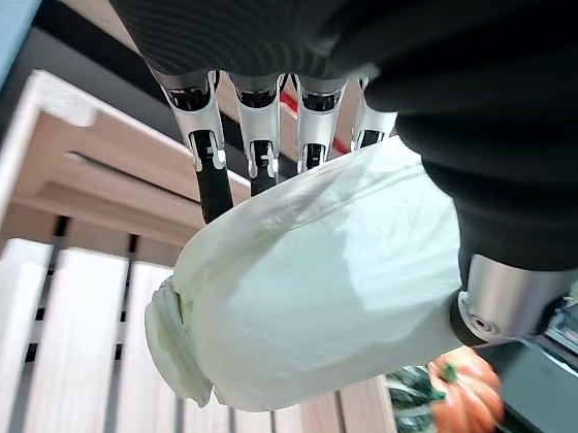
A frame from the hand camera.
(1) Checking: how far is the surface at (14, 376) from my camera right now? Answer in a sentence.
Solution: In this image, the depth of the surface at (14, 376) is roughly 26.7 cm.
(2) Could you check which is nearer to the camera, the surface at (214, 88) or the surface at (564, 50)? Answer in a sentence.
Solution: In this photo, of the surface at (214, 88) and the surface at (564, 50), the one closer to the camera is the surface at (564, 50).
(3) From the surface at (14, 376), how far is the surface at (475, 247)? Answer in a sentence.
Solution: A string stretched from the surface at (14, 376) to the surface at (475, 247) would measure 36.0 cm.
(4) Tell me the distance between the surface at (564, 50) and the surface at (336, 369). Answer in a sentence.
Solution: Between the surface at (564, 50) and the surface at (336, 369), the distance is 10.7 cm.
